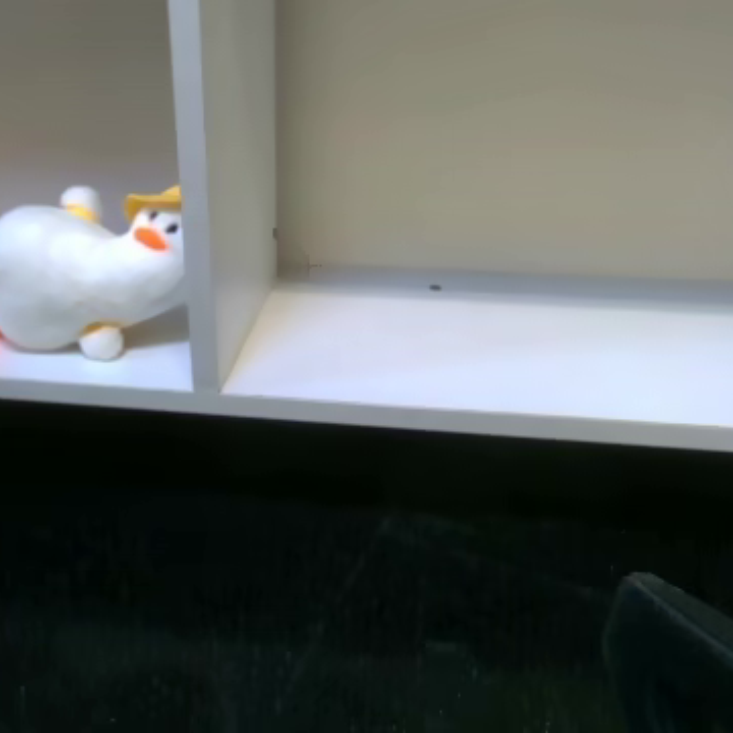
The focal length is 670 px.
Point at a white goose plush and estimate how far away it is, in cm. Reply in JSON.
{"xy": [76, 282], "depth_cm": 33.5}
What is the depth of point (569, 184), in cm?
44.5
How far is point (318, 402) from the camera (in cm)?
31.9
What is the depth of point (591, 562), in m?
0.343
